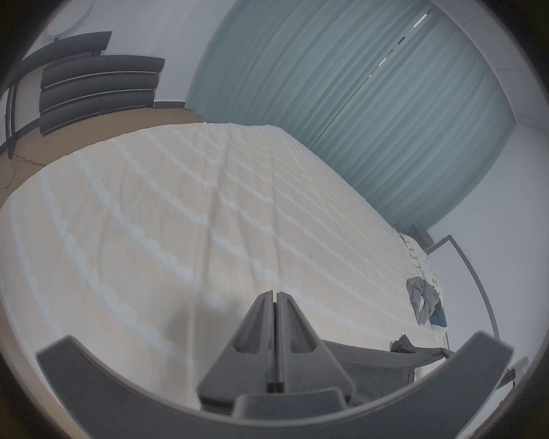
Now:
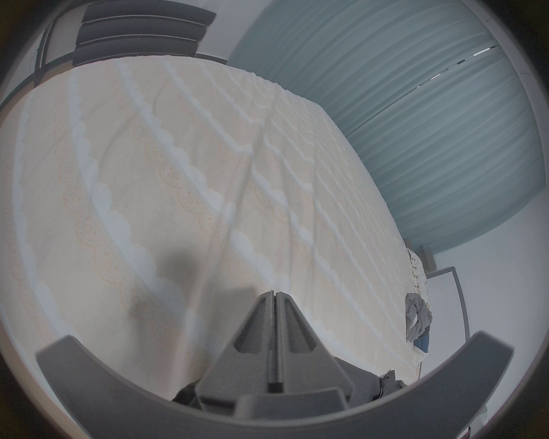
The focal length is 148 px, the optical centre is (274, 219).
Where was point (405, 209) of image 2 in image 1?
[386, 197]
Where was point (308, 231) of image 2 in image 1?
[274, 271]
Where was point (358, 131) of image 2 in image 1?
[322, 138]
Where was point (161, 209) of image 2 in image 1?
[151, 293]
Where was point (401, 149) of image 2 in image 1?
[366, 143]
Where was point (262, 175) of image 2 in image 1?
[222, 236]
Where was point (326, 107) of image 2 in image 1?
[286, 124]
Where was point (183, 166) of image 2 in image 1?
[157, 254]
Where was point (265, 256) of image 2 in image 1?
[236, 306]
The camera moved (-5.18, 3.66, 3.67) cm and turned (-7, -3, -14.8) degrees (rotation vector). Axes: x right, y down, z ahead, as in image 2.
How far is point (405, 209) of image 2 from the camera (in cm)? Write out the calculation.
In image 1: (386, 197)
Lens distortion: too large to triangulate
Depth by eye: about 121.4 cm
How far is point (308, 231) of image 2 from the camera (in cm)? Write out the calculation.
In image 1: (274, 271)
Lens distortion: small
With the camera's turn undone = (274, 271) rotated by (7, 3, 14.8) degrees = (271, 251)
Disparity in x = 271 - 308 = -37 px
Pixels from centre = 271 - 274 = -3 px
Depth = (focal length * move right - pixels from centre * move ahead) / disparity = (148 * (-5.18) - (-3) * 3.67) / (-37) = (-766.64 - (-11.01)) / (-37) = -755.63 / (-37) = 20.4 cm
